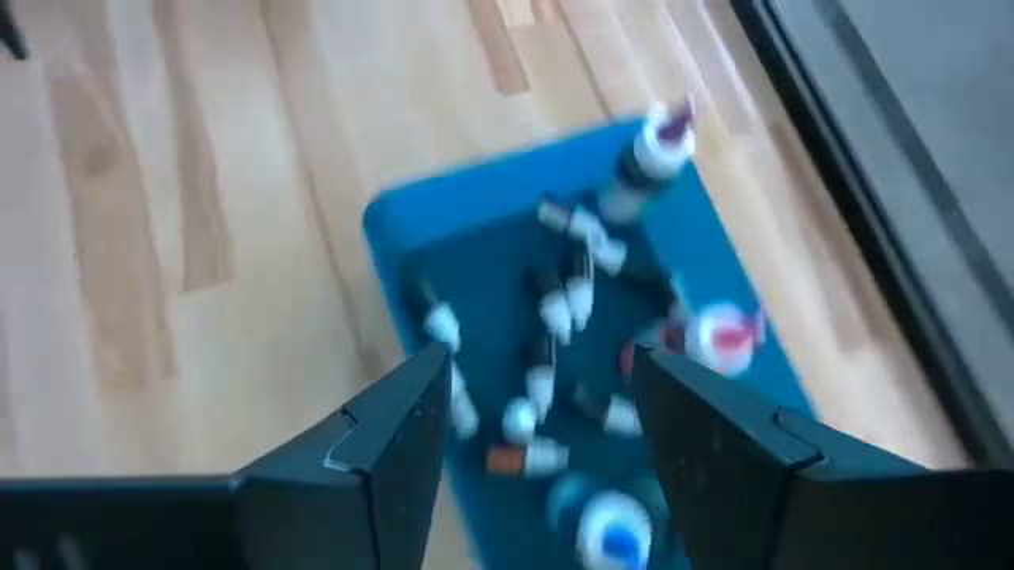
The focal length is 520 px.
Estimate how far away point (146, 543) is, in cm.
3.4
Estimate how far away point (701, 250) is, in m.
0.316
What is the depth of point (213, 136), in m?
0.321
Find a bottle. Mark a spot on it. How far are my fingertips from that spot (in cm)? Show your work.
Where the fingertips would meet: at (556, 372), depth ≈ 10.9 cm
Bottle: at (656, 155), depth ≈ 24.9 cm
Ahead = object depth - fingertip depth = 24.9 - 10.9 = 14.0 cm
Right of the fingertips ≈ 6.2 cm
Down from the fingertips ≈ -8.1 cm
Distance = √(ahead² + right² + down²) = √(14.0² + 6.2² + (-8.1)²) = 17.3 cm
